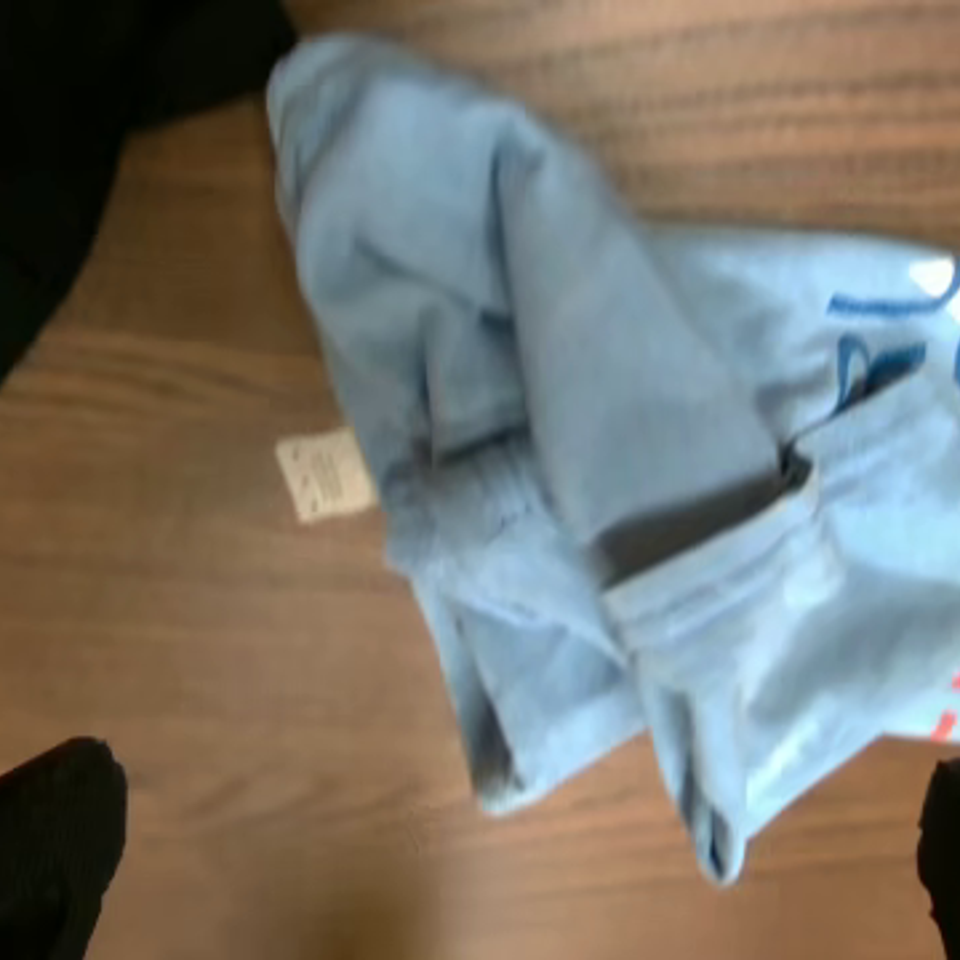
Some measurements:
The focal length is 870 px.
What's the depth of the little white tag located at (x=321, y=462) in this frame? The camera is 10 inches from the little white tag located at (x=321, y=462).
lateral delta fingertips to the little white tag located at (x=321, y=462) From here, 2 inches left.
